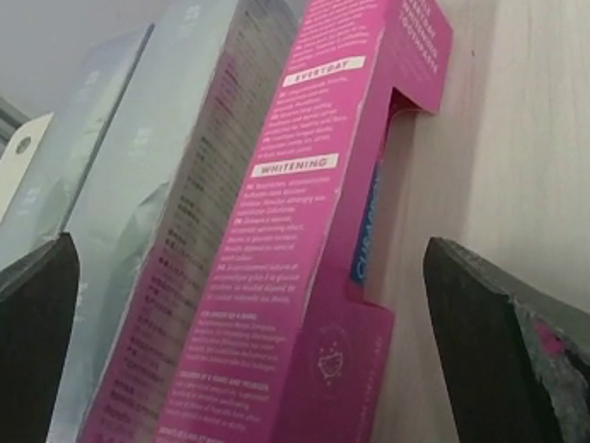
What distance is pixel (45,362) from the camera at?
roughly 12.7 centimetres
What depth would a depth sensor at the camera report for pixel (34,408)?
roughly 12.1 centimetres
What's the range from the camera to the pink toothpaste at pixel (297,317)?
roughly 14.1 centimetres
